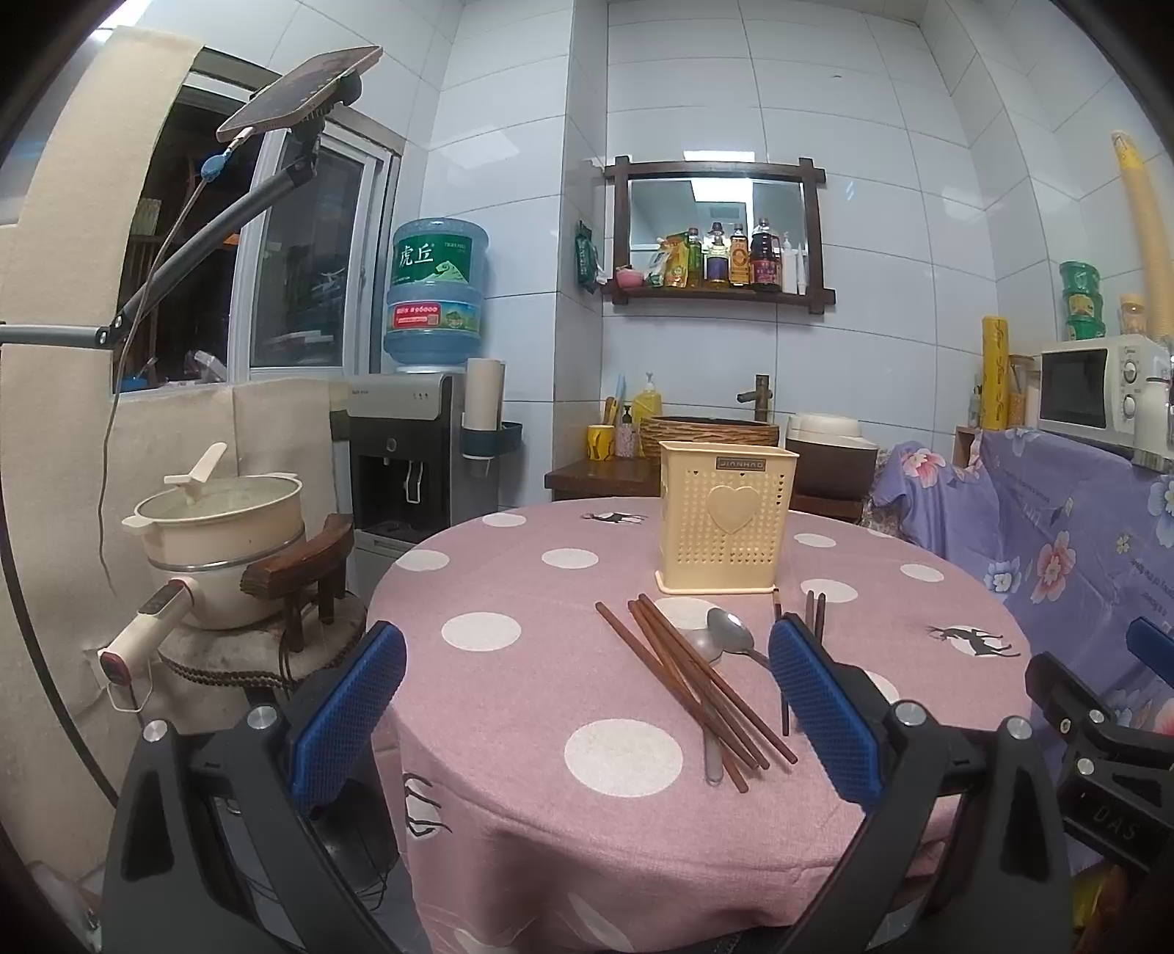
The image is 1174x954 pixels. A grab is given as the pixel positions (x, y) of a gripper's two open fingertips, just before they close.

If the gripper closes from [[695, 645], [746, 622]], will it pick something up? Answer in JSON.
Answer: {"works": true}

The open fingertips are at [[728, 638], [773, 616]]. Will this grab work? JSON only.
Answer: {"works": false, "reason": "finger_hits_object"}

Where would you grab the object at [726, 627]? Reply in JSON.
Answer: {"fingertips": [[688, 632], [769, 639]]}

